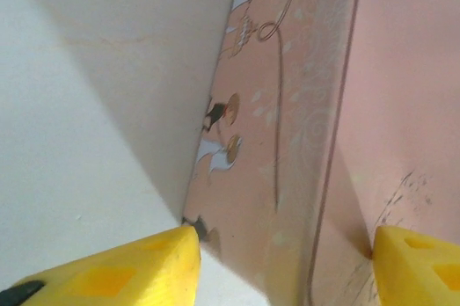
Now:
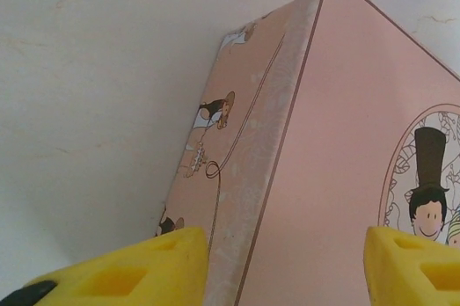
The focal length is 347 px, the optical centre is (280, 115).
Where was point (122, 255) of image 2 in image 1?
on the gripper
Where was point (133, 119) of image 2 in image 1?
[174, 17]
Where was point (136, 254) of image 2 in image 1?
on the gripper
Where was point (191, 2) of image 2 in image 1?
out of view
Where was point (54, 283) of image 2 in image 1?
on the gripper
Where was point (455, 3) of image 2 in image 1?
out of view
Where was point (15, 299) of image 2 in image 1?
on the gripper
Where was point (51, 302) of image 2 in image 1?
on the gripper
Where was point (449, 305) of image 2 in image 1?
on the gripper
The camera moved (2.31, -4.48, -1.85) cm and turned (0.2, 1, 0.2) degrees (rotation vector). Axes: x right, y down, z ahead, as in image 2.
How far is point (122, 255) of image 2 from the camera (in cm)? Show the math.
Match in image 1: it moves with the camera, so can't triangulate
Depth ≈ 7.4 cm
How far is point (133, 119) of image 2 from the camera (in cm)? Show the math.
Match in image 1: (174, 17)
Lens distortion: small
Corrected for the turn = (174, 17) rotated by (-0.2, -1, -0.2) degrees = (167, 18)
Shift in y = 18 − 119 = -101 px
Pixels from centre = 18 − 115 = -97 px
Depth = (focal length × move down − pixels from centre × move ahead) / shift = (347 × (-4.48) − (-97) × (-1.85)) / (-101) = (-1554.56 − 179.45) / (-101) = -1734.01 / (-101) = 17.2 cm
